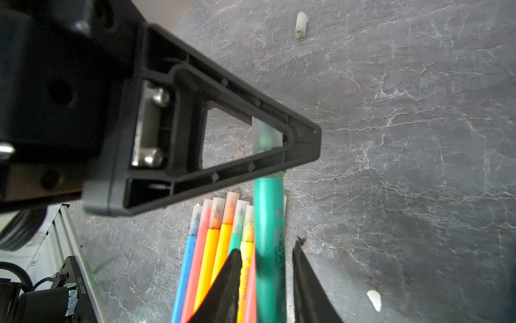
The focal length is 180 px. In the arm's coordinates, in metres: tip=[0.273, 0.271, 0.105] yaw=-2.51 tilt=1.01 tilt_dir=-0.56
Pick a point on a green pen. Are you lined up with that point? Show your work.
Green pen: pixel (267, 138)
Spot straight below the gripper: (262, 259)
Offset right in the image ≈ 0.017 m
Offset up in the image ≈ 0.050 m
Image right, in the arm's axes = (cos(yaw), sin(yaw)) = (cos(-2.51), sin(-2.51)) = (-0.807, -0.590)
Image up, in the arm's axes = (-sin(yaw), cos(yaw)) = (0.590, -0.807)
Move = offset right · image right + offset up · image up = 0.017 · (-0.807, -0.590) + 0.050 · (0.590, -0.807) = (0.016, -0.050) m
New position = tip + move = (0.273, 0.271) + (0.016, -0.050) = (0.289, 0.221) m
Distance to move = √(0.016² + (-0.050)²) = 0.052 m
Lined up (within 0.02 m)? 0.052 ≥ 0.02, so no
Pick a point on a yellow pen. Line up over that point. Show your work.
Yellow pen: pixel (226, 228)
Spot straight below the gripper: (262, 259)
Offset right in the image ≈ -0.094 m
Offset up in the image ≈ 0.023 m
Image right, in the arm's axes = (cos(yaw), sin(yaw)) = (cos(-2.51), sin(-2.51)) = (-0.807, -0.590)
Image up, in the arm's axes = (-sin(yaw), cos(yaw)) = (0.590, -0.807)
Move = offset right · image right + offset up · image up = -0.094 · (-0.807, -0.590) + 0.023 · (0.590, -0.807) = (0.089, 0.037) m
New position = tip + move = (0.273, 0.271) + (0.089, 0.037) = (0.362, 0.308) m
Distance to move = √(0.089² + 0.037²) = 0.096 m
Lined up to begin with (within 0.02 m)? 0.096 ≥ 0.02, so no
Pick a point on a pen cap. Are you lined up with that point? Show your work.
Pen cap: pixel (217, 206)
Spot straight below the gripper: (262, 259)
Offset right in the image ≈ -0.113 m
Offset up in the image ≈ 0.048 m
Image right, in the arm's axes = (cos(yaw), sin(yaw)) = (cos(-2.51), sin(-2.51)) = (-0.807, -0.590)
Image up, in the arm's axes = (-sin(yaw), cos(yaw)) = (0.590, -0.807)
Move = offset right · image right + offset up · image up = -0.113 · (-0.807, -0.590) + 0.048 · (0.590, -0.807) = (0.120, 0.028) m
New position = tip + move = (0.273, 0.271) + (0.120, 0.028) = (0.393, 0.299) m
Distance to move = √(0.120² + 0.028²) = 0.123 m
Lined up (within 0.02 m)? 0.123 ≥ 0.02, so no
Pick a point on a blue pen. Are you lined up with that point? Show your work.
Blue pen: pixel (190, 245)
Spot straight below the gripper: (262, 259)
Offset right in the image ≈ -0.149 m
Offset up in the image ≈ 0.008 m
Image right, in the arm's axes = (cos(yaw), sin(yaw)) = (cos(-2.51), sin(-2.51)) = (-0.807, -0.590)
Image up, in the arm's axes = (-sin(yaw), cos(yaw)) = (0.590, -0.807)
Move = offset right · image right + offset up · image up = -0.149 · (-0.807, -0.590) + 0.008 · (0.590, -0.807) = (0.125, 0.081) m
New position = tip + move = (0.273, 0.271) + (0.125, 0.081) = (0.398, 0.352) m
Distance to move = √(0.125² + 0.081²) = 0.149 m
Lined up (within 0.02 m)? 0.149 ≥ 0.02, so no
